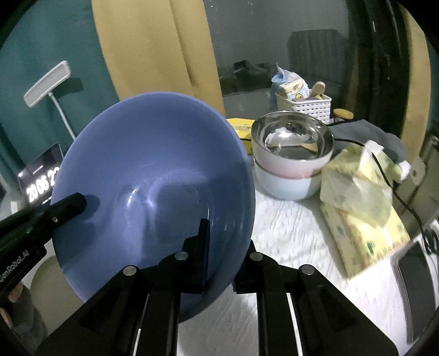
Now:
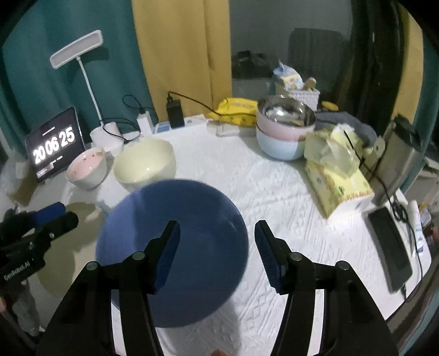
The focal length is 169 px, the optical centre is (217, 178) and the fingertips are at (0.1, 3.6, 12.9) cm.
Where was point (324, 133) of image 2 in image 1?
[348, 164]
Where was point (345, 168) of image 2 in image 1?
[377, 214]
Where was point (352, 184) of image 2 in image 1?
[385, 235]
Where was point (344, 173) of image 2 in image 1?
[375, 221]
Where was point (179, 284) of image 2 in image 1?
out of view
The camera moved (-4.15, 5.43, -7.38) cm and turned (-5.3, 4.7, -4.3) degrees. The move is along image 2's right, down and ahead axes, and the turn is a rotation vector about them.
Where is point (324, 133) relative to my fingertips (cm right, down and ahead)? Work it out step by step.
Same point in image 1: (348, 164)
Lens distortion: too large to triangulate
Depth ≈ 21.7 cm
Right of the camera ≈ 16.6 cm
Down from the camera ≈ -7.1 cm
From the fingertips = (right, down, depth) − fingertips = (16.6, -7.1, 21.7) − (0.1, 3.6, 12.9) = (16.5, -10.7, 8.8) cm
Between the fingers? no
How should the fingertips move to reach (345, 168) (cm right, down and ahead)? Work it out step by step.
Same point in image 1: (377, 214)
Lens distortion: too large to triangulate
Depth ≈ 20.3 cm
Right of the camera ≈ 19.6 cm
Down from the camera ≈ -1.6 cm
From the fingertips = (right, down, depth) − fingertips = (19.6, -1.6, 20.3) − (0.1, 3.6, 12.9) = (19.5, -5.2, 7.4) cm
Between the fingers? no
